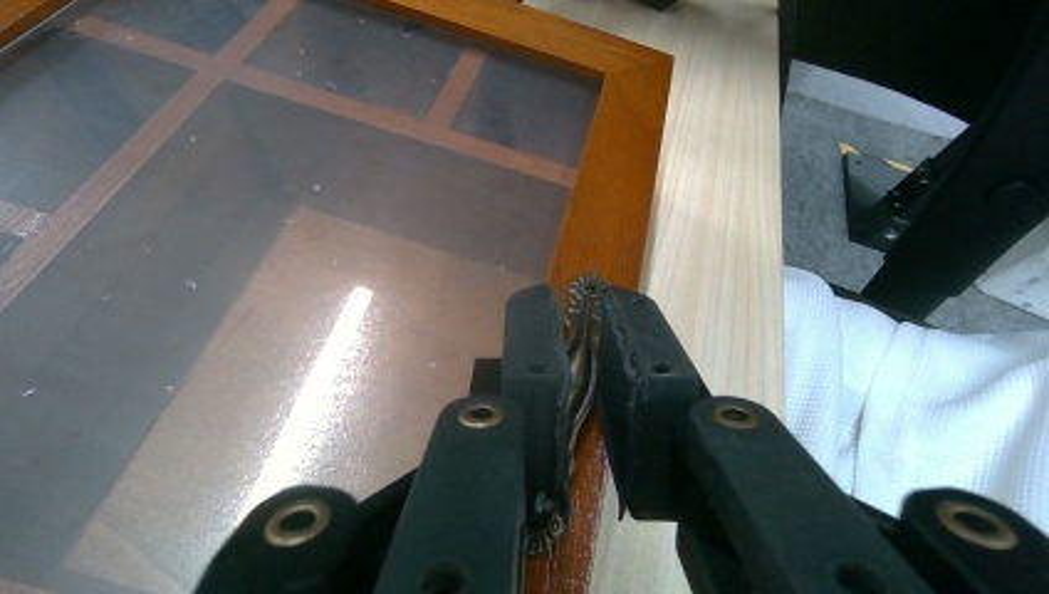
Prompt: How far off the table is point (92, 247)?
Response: It's 0 mm up.

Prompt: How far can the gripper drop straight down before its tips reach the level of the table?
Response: I'd estimate 68 mm.

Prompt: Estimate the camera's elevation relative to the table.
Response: It's 164 mm up.

